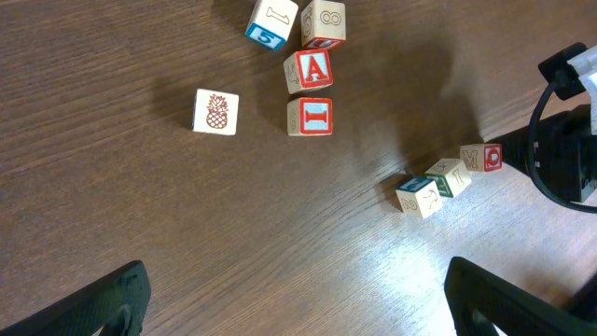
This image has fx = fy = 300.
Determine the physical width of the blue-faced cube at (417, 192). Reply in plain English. Looks like 3.9 cm.
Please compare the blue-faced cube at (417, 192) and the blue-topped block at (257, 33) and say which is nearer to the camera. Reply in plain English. The blue-topped block sits closer.
